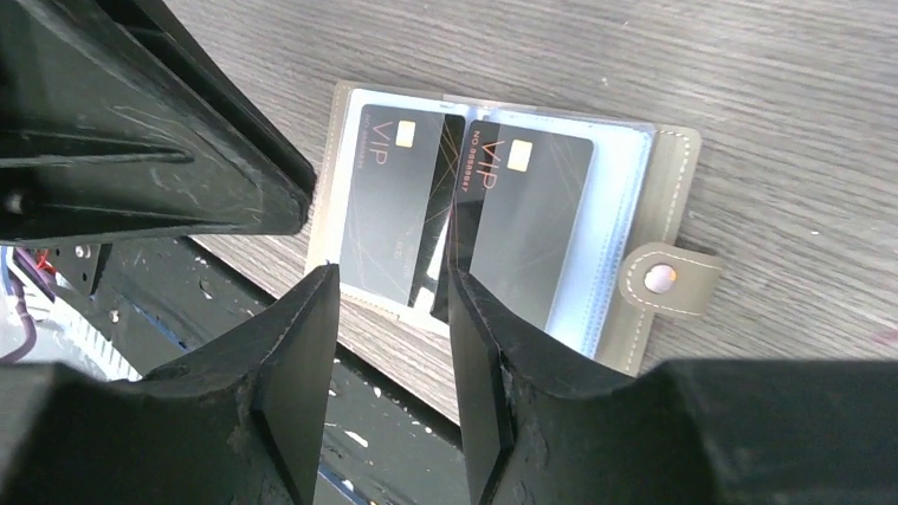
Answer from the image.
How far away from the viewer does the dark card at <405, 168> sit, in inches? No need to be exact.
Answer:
~9 inches.
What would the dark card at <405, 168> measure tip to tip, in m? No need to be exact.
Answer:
~0.08 metres.
